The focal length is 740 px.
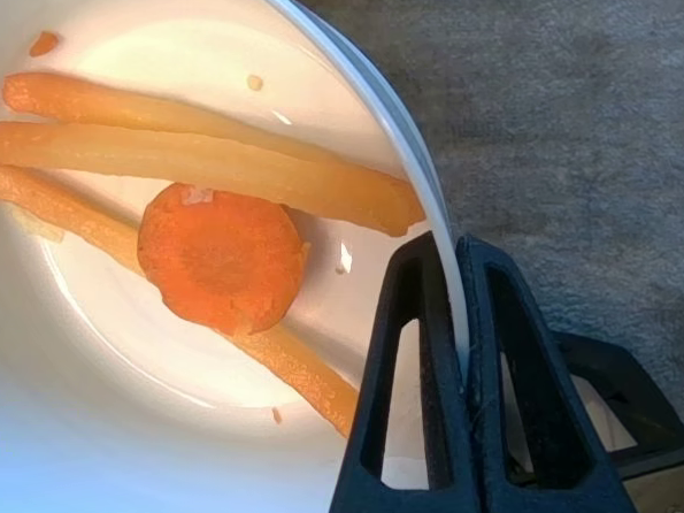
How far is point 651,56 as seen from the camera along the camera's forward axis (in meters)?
0.706

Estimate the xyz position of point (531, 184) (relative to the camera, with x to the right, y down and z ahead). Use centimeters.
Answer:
(20.3, -7.6, 78.3)

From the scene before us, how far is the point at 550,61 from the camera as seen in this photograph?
73.9 centimetres

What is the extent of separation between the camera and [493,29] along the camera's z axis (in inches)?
29.41

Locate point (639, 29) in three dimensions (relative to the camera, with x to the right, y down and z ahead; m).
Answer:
(0.287, -0.219, 0.702)

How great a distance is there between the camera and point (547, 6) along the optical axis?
0.722 meters

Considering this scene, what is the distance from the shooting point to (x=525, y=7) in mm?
730

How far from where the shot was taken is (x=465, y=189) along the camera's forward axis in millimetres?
807

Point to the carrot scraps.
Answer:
(205,235)

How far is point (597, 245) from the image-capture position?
78.0 centimetres

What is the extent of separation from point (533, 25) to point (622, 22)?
3.33 inches

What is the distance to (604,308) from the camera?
79.8 centimetres
